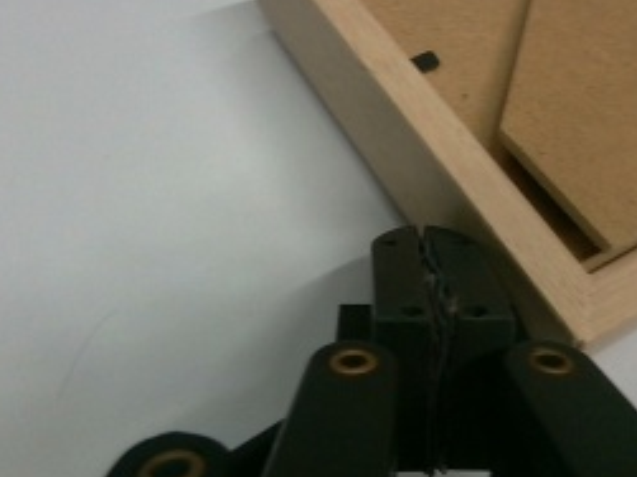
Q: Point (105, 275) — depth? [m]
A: 0.118 m
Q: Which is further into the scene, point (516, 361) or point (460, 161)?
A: point (460, 161)
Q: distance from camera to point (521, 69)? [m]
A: 0.106 m
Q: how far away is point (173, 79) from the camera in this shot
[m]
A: 0.148 m
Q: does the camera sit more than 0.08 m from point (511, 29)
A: yes
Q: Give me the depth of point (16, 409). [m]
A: 0.103 m
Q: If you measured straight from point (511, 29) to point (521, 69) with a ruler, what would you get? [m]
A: 0.018 m
